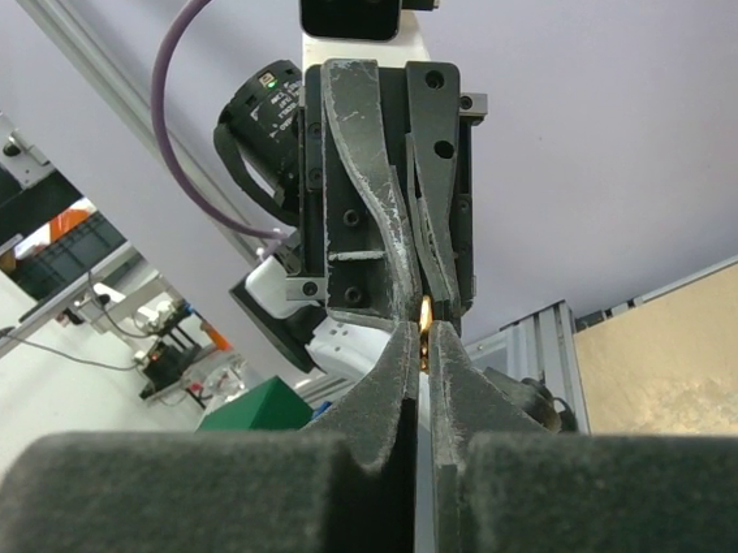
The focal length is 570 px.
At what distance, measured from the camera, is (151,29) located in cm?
65.9

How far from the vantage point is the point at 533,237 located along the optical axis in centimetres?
68.8

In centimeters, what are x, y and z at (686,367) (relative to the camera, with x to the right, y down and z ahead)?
(31.3, 9.0, 52.5)

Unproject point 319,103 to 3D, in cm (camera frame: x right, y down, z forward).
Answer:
(-1.9, -6.9, 22.7)

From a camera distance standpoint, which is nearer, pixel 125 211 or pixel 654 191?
pixel 654 191

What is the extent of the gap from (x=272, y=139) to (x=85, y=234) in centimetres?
286.4

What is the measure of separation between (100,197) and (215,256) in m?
0.186

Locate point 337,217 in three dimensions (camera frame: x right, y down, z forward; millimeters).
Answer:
(-11, -23, 222)

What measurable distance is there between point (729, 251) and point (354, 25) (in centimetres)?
59.7

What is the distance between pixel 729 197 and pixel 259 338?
74.8 cm

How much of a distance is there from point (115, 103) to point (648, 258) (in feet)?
2.201

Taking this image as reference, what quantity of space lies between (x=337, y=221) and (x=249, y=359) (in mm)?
862

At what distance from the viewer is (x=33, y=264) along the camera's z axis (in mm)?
2787

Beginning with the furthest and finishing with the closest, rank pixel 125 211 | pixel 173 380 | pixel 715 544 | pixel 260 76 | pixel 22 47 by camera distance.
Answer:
pixel 173 380, pixel 125 211, pixel 22 47, pixel 260 76, pixel 715 544

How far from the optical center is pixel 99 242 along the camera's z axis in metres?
2.877

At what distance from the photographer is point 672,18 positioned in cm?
52.4

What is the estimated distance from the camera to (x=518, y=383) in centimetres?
45.4

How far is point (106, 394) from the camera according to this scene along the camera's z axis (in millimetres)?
2818

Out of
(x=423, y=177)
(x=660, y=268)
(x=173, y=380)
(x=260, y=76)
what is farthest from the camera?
(x=173, y=380)

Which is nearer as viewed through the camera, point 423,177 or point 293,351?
point 423,177

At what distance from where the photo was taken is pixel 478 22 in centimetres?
56.9

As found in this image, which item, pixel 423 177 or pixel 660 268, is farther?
pixel 660 268

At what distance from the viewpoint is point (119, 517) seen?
0.108ft
